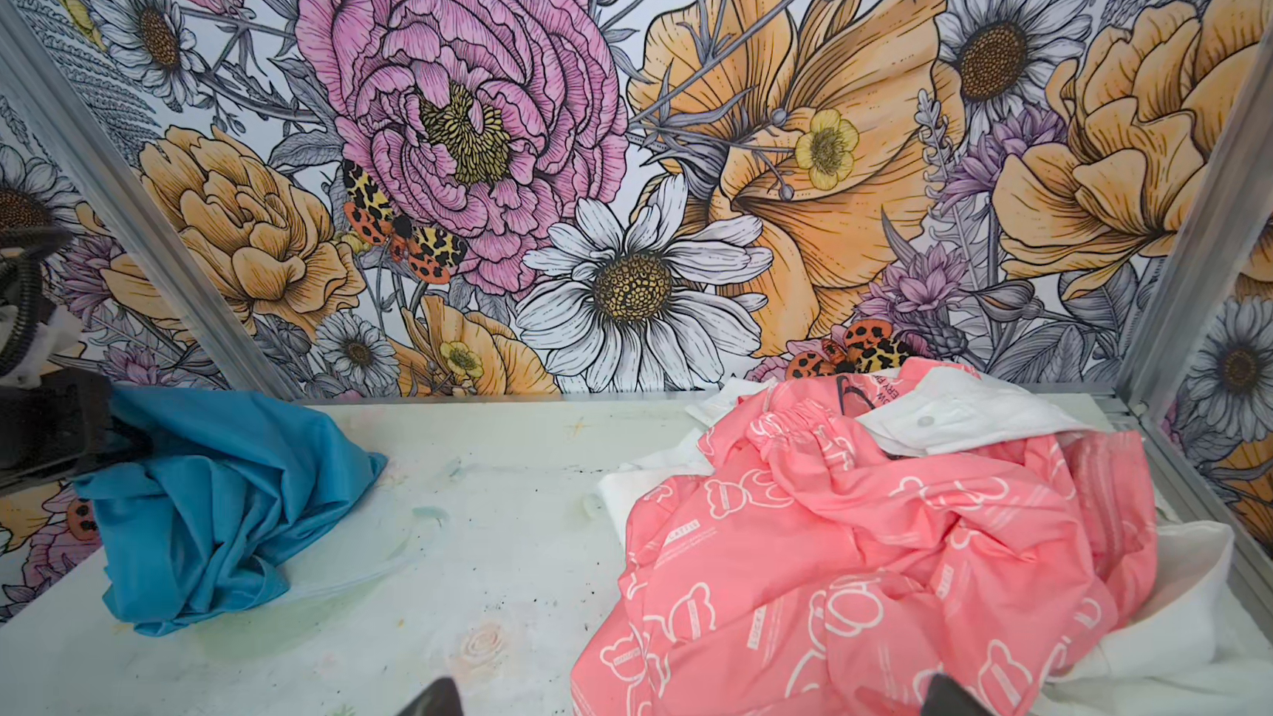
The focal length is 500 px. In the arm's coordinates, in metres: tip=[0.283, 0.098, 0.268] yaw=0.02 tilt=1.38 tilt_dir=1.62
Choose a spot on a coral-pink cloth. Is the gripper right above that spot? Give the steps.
Coral-pink cloth: pixel (839, 580)
Going straight down, the gripper lands: below the picture
Error right in the picture: about 0.062 m
Error up in the picture: about 0.114 m
Picture right, in the arm's axes = (cos(yaw), sin(yaw)) = (cos(0.02), sin(0.02)) = (1.000, 0.020)
Picture up, in the arm's axes = (-sin(yaw), cos(yaw)) = (-0.020, 1.000)
Move = error right * picture right + error up * picture up = 0.062 * (1.000, 0.020) + 0.114 * (-0.020, 1.000) = (0.060, 0.115) m
Target = tip + move = (0.283, 0.098) + (0.060, 0.115) = (0.343, 0.213) m
Distance to move = sqrt(0.060^2 + 0.115^2) = 0.130 m
Lined up (within 0.02 m)? 0.130 >= 0.02, so no
